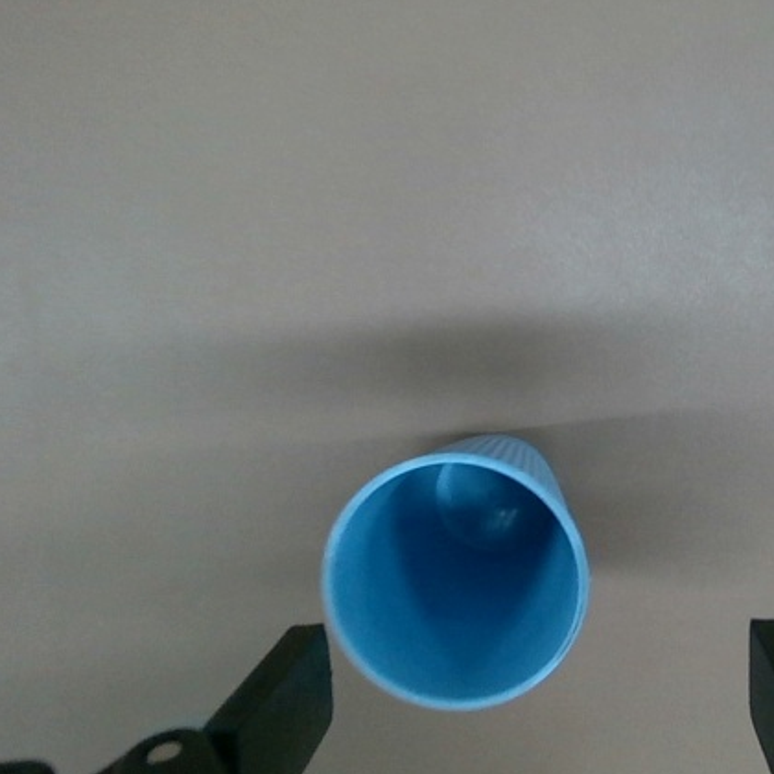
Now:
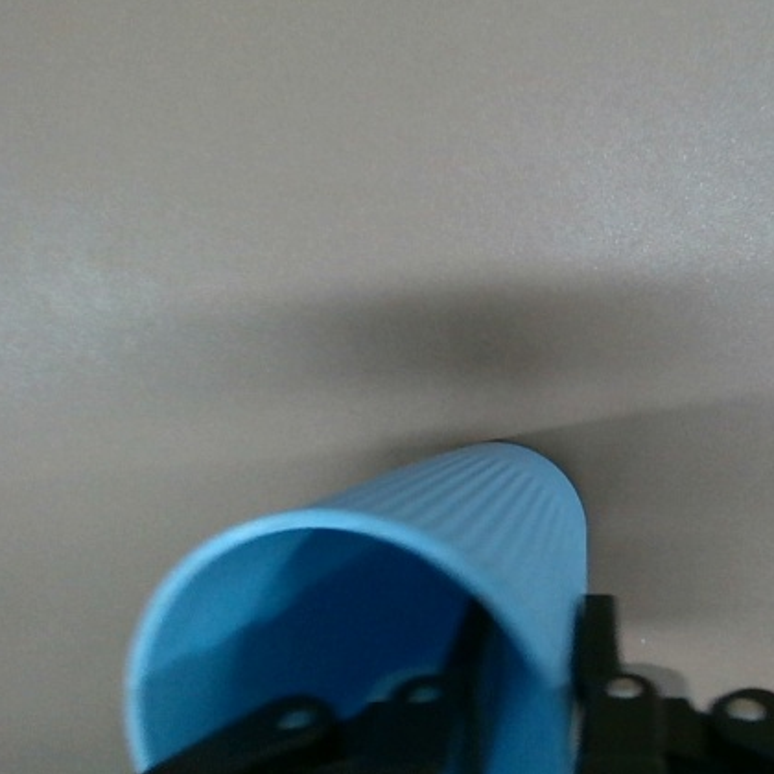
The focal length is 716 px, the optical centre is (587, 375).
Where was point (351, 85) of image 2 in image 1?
[411, 188]
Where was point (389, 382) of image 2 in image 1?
[428, 391]
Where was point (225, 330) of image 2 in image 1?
[313, 351]
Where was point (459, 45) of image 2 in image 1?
[486, 165]
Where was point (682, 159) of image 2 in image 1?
[634, 246]
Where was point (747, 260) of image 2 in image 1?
[676, 315]
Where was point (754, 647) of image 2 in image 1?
[677, 584]
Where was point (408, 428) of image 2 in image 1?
[439, 423]
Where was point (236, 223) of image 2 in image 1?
[325, 278]
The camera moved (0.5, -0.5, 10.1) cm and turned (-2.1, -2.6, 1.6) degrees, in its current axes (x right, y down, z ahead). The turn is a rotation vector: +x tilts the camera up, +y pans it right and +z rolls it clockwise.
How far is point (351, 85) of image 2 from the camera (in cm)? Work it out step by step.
In image 1: (411, 188)
Lens distortion: small
Corrected for the turn = (411, 188) rotated by (2.1, 2.6, -1.6) degrees = (438, 166)
Shift in x = 438 − 351 = 87 px
Pixels from centre = 438 − 587 = -149 px
Depth = (focal length × move right − pixels from centre × move ahead) ÷ shift = (716 × 0.5 − (-149) × 10.1) ÷ 87 = (358 − (-1504.9)) ÷ 87 = 1862.9 ÷ 87 = 21.4 cm
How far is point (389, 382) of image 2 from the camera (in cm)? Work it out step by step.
In image 1: (428, 391)
Lens distortion: small
Corrected for the turn = (428, 391) rotated by (2.1, 2.6, -1.6) degrees = (462, 369)
Shift in x = 462 − 389 = 73 px
Pixels from centre = 462 − 587 = -125 px
Depth = (focal length × move right − pixels from centre × move ahead) ÷ shift = (716 × 0.5 − (-125) × 10.1) ÷ 73 = (358 − (-1262.5)) ÷ 73 = 1620.5 ÷ 73 = 22.2 cm
